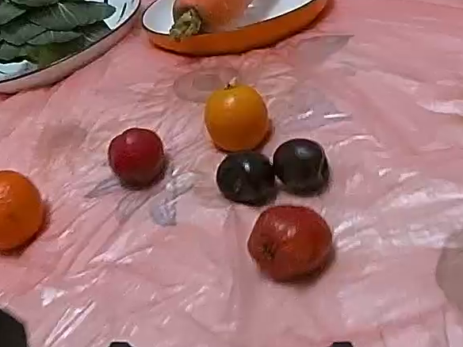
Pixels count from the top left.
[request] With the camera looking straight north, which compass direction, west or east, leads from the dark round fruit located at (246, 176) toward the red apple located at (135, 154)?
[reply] west
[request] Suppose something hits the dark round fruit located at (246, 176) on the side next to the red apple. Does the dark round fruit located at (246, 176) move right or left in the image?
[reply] right
